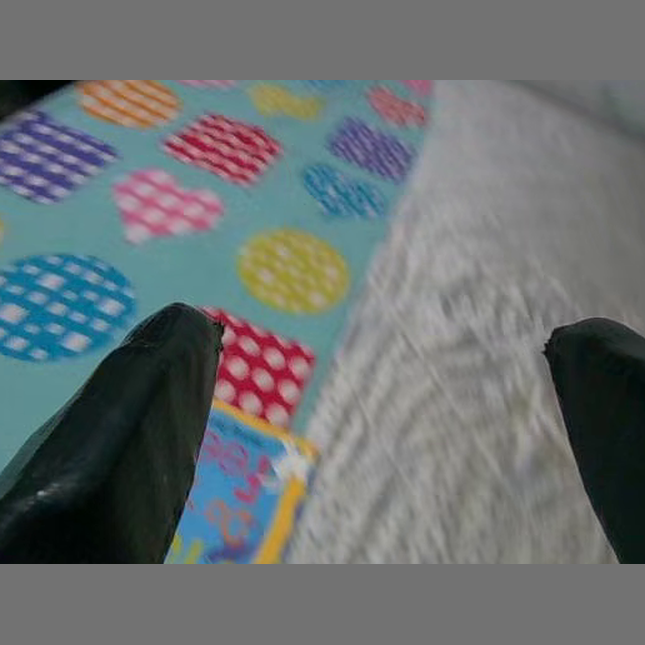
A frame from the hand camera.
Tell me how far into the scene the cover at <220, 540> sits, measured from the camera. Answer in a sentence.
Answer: The camera depth at the cover at <220, 540> is 390 millimetres.
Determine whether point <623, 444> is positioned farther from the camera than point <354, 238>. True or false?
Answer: false
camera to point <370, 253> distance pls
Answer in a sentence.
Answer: The distance between the lens and point <370, 253> is 664 millimetres.
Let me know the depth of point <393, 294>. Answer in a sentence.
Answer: The camera is separated from point <393, 294> by 629 millimetres.
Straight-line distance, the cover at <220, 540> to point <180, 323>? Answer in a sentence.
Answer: The cover at <220, 540> and point <180, 323> are 348 millimetres apart.
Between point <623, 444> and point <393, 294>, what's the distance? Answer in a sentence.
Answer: distance from point <623, 444> to point <393, 294> is roughly 557 millimetres
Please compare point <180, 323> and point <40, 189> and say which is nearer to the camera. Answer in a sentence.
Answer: Comparing point <180, 323> and point <40, 189>, the smaller distance from the camera belongs to point <180, 323>.
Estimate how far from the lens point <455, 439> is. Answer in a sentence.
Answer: The z-distance from the camera to point <455, 439> is 516 millimetres.
